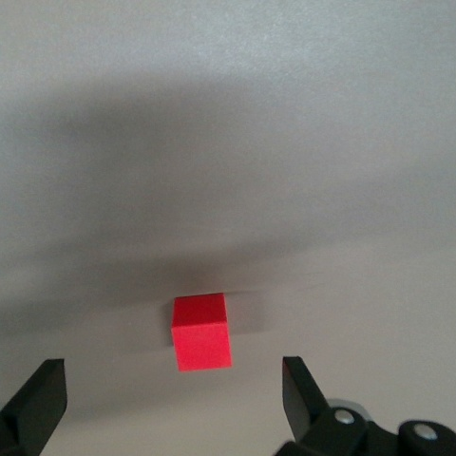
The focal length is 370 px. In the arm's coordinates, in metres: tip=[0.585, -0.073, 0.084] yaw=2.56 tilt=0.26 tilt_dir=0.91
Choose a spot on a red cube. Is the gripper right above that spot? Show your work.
Red cube: pixel (199, 325)
Spot straight below the gripper: (184, 267)
Offset right in the picture ≈ 0.011 m
Offset up in the picture ≈ -0.024 m
Picture right, in the arm's axes = (cos(yaw), sin(yaw)) = (cos(2.56), sin(2.56)) = (-0.836, 0.549)
Picture up, in the arm's axes = (-sin(yaw), cos(yaw)) = (-0.549, -0.836)
Move = offset right · picture right + offset up · picture up = 0.011 · (-0.836, 0.549) + (-0.024) · (-0.549, -0.836) = (0.004, 0.026) m
Target = tip + move = (0.585, -0.073) + (0.004, 0.026) = (0.589, -0.047) m
Distance to move = √(0.004² + 0.026²) = 0.026 m
Lined up (within 0.02 m)? 0.026 ≥ 0.02, so no
